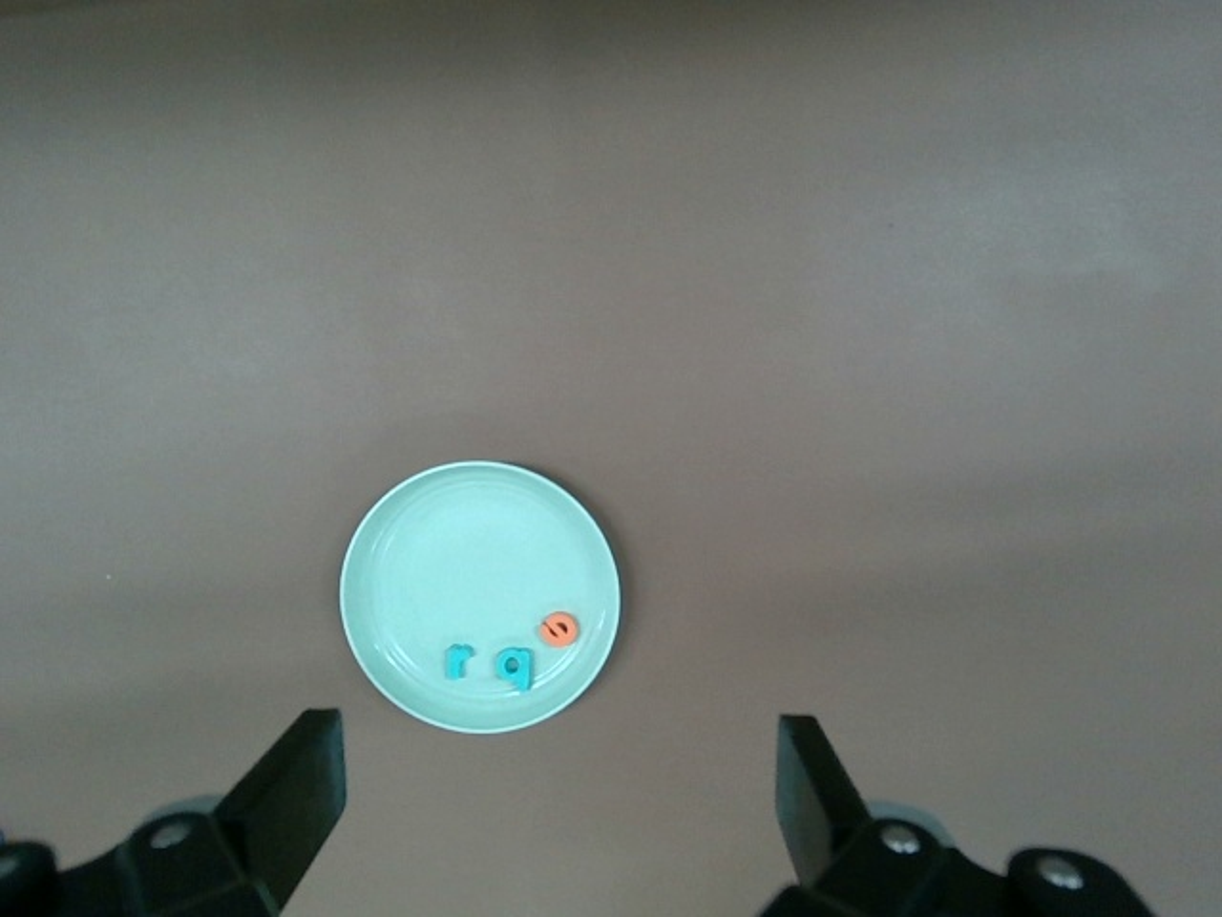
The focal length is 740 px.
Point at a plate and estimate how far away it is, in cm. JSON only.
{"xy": [478, 549], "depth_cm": 54.0}
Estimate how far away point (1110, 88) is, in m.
0.51
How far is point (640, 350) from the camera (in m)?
0.53
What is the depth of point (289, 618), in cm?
55.0
